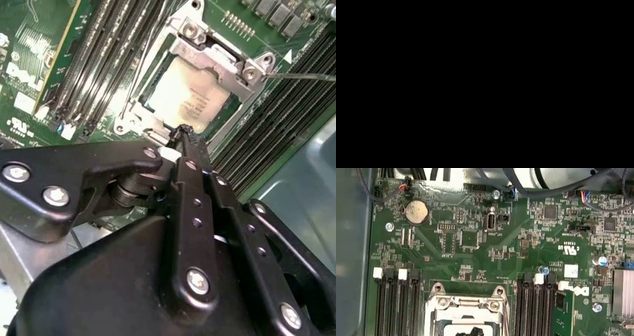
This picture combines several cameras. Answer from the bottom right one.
Prompt: How wide should I open the fingers to get around the round coin battery at (416, 212) (centimeters)? Leave out the unit.
Response: 2.1

Prompt: Could you work out the distance between the round coin battery at (416, 212) and the green motherboard at (500, 251) (centimeters)? Leave out the unit.
Response: 8.4

